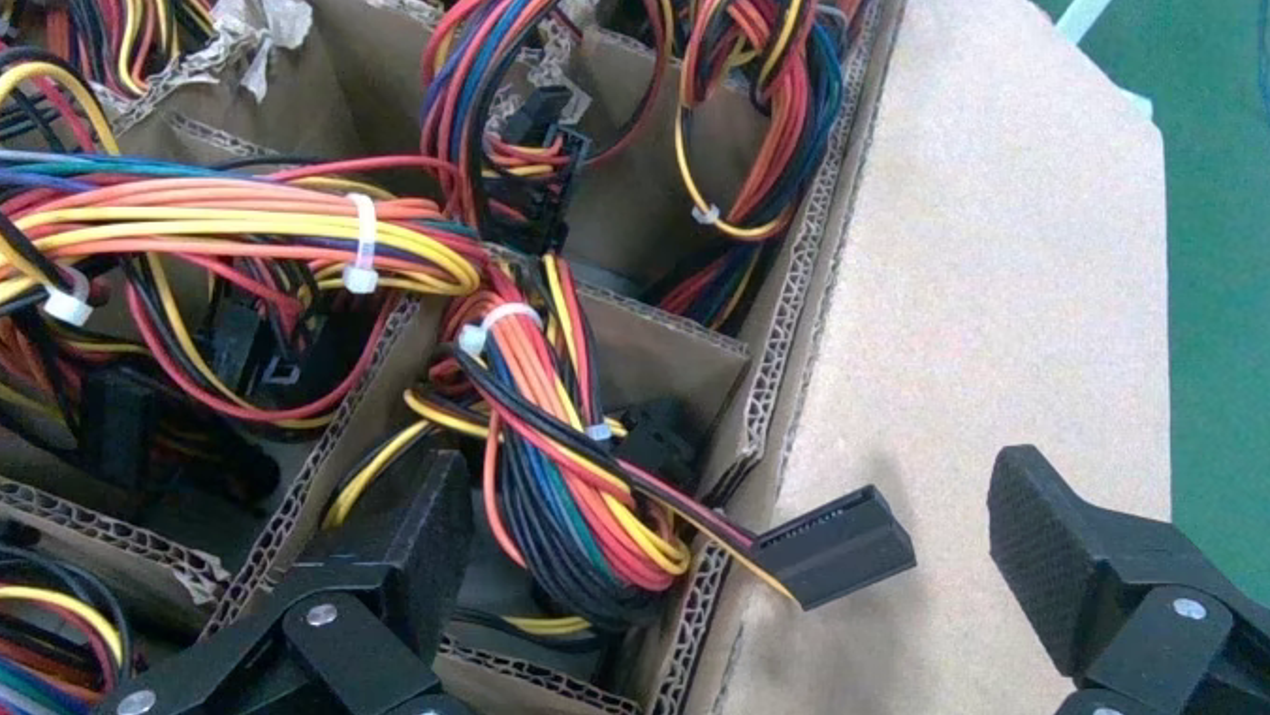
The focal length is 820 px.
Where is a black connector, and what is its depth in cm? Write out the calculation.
Pixel: (838, 548)
Edge pixels: (776, 578), (897, 522)
Apparent span = sqrt((897 - 776)^2 + (578 - 522)^2) = 133 px
Actual span: about 2.3 cm
Depth = focal length * actual span / apparent span = 820 * 2.3 / 133 = 14.2 cm
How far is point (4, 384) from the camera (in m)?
0.168
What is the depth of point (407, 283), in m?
0.147
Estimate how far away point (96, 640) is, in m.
0.133
